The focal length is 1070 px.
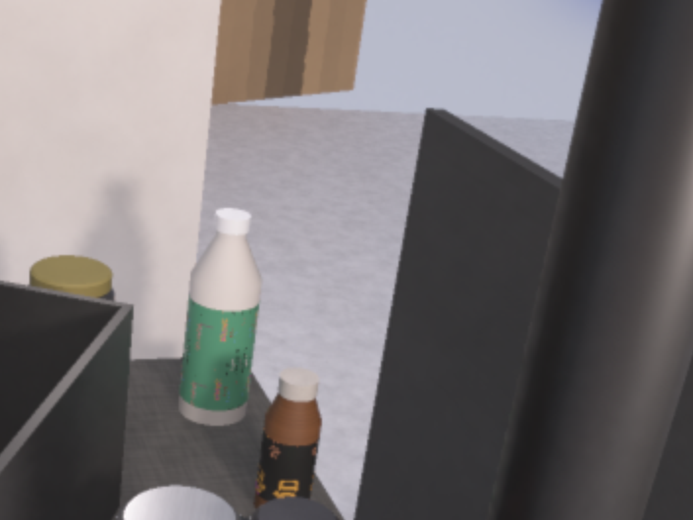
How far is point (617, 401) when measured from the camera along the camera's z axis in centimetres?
32.0

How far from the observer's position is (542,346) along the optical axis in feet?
1.079

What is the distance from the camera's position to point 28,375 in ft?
2.534

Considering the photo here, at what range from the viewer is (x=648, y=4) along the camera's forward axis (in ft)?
0.914

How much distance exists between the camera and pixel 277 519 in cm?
59.6

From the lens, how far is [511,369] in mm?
921
